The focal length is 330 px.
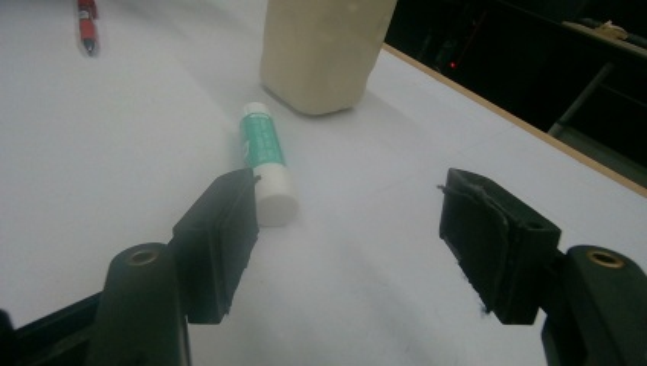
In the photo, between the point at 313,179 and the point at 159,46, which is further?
the point at 159,46

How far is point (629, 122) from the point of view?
51.00 inches

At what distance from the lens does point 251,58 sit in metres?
0.35

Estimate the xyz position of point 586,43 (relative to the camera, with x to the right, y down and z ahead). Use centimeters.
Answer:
(71.5, -37.8, 89.3)

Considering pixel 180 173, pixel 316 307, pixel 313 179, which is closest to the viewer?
pixel 316 307

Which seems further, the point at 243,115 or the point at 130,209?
the point at 243,115

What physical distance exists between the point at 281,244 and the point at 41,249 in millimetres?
104

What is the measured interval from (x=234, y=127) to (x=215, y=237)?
19.0 centimetres

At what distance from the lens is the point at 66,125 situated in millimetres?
204

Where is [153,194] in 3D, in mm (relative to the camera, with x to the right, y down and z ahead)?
(-92, 6, 179)

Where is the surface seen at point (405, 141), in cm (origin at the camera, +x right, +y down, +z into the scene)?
(7.4, -3.8, 30.0)

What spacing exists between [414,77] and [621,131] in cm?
138.4

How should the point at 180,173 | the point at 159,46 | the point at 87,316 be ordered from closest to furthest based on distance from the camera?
the point at 87,316 → the point at 180,173 → the point at 159,46

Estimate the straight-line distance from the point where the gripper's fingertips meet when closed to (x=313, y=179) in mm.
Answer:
113

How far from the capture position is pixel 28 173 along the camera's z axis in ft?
0.56

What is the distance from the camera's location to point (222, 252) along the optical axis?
72 millimetres

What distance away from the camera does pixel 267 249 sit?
0.17 m

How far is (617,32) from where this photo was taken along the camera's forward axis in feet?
3.35

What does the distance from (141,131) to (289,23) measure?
0.434ft

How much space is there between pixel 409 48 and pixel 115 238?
1.85 meters

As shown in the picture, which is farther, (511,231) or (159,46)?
(159,46)

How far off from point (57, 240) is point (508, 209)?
17.6cm

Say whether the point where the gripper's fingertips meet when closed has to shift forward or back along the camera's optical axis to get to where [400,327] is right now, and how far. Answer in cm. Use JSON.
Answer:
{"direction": "forward", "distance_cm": 4.3}

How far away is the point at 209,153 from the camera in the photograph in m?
0.22

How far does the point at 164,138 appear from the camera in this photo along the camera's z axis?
21.8 cm

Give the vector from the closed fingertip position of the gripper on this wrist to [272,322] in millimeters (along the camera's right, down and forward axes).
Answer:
(-31, 54, 30)

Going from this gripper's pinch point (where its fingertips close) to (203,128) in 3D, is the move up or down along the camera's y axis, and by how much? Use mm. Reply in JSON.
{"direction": "up", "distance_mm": 45}
